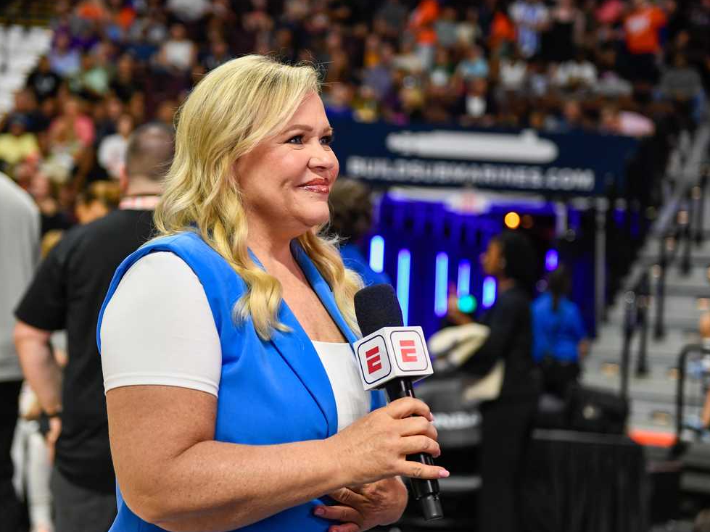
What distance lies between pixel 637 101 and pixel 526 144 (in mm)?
2592

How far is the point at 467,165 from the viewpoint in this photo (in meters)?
10.6

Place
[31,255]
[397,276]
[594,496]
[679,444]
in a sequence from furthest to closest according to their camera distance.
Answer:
[397,276] > [679,444] > [594,496] > [31,255]

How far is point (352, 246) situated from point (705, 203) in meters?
7.56

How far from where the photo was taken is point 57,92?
14.0 metres

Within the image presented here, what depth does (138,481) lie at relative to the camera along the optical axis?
64.7 inches

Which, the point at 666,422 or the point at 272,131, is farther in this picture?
the point at 666,422

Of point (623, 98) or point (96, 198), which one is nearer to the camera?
point (96, 198)

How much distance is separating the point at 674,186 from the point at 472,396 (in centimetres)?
664

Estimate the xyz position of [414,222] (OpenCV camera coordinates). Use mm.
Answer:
(700, -517, 12551)

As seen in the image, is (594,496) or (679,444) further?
(679,444)

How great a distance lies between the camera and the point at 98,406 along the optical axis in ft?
10.3

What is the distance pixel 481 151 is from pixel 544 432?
13.9 ft

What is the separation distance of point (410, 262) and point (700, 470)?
637 centimetres

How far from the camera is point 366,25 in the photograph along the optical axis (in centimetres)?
1551

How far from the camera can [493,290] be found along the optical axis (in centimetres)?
1302

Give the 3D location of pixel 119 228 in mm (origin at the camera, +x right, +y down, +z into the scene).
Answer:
(-711, -113, 3199)

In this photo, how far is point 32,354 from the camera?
10.9 ft

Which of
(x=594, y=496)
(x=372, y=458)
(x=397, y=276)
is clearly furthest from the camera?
(x=397, y=276)

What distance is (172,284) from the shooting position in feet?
5.62

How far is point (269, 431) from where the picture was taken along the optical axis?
173 centimetres

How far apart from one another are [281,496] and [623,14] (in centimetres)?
1310

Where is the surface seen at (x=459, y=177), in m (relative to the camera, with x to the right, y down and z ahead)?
(1.04, -0.89, 10.63)
